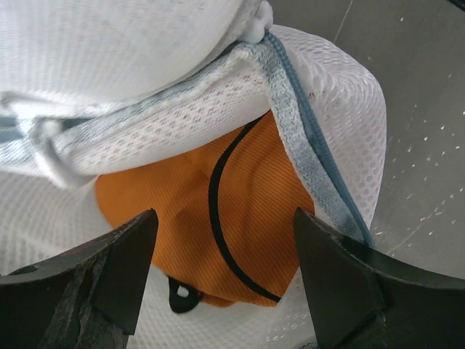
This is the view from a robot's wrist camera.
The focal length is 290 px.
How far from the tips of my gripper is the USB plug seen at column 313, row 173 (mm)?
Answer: no USB plug visible
